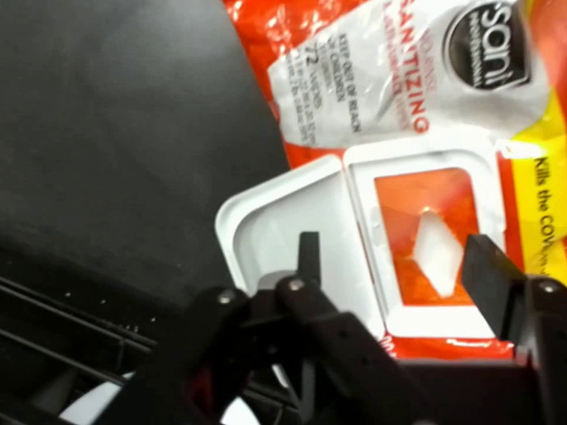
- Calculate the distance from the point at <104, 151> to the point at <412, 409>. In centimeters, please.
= 26.8
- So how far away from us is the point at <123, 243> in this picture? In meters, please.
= 0.313
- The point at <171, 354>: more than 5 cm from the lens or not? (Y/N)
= Y.
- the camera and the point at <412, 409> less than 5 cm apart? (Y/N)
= N.
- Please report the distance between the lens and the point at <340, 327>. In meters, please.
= 0.096
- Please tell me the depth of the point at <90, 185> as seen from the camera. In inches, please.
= 11.9
